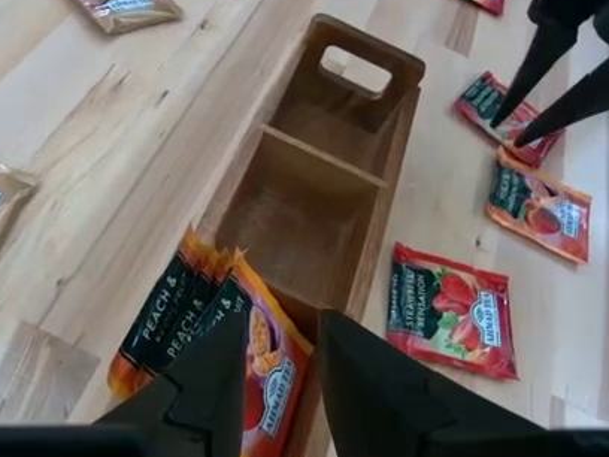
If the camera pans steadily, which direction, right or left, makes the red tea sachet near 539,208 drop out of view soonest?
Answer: left
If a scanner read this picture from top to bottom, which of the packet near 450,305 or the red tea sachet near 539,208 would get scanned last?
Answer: the packet
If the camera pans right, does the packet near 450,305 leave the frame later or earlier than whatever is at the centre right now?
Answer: later
